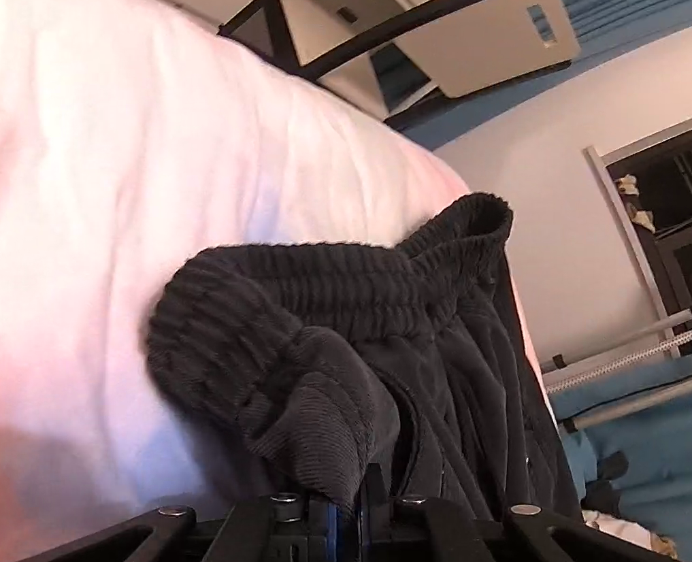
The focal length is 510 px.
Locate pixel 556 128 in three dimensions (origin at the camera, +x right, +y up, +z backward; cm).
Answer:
(72.2, 54.9, -161.1)

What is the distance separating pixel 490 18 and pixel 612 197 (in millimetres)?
858

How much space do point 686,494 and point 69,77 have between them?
1.663 m

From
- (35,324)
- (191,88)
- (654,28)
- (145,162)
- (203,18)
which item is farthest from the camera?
(654,28)

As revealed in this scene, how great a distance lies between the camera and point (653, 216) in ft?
4.939

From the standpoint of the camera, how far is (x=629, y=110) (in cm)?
146.8

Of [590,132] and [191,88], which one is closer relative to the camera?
[191,88]

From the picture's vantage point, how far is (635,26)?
1.369 m

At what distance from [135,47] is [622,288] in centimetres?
154.8

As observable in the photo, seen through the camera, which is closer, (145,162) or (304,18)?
(145,162)

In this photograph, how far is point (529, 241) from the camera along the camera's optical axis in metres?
1.623

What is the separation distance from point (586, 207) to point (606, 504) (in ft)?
3.038

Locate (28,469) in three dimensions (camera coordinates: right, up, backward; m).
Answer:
(-0.094, -0.052, -0.121)

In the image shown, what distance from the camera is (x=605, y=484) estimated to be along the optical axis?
1.234 metres

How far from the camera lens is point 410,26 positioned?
0.905 m

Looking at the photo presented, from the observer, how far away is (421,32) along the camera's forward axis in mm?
926

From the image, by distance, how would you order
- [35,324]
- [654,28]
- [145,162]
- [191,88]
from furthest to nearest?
[654,28], [191,88], [145,162], [35,324]

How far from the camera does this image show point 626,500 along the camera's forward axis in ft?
4.185

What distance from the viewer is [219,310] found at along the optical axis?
0.563 feet

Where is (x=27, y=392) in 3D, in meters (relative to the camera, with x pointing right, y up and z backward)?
(-0.098, -0.031, -0.131)

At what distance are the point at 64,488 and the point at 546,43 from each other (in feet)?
3.780

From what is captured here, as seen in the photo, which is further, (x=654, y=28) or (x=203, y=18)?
(x=654, y=28)

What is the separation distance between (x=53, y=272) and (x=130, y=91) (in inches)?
4.08
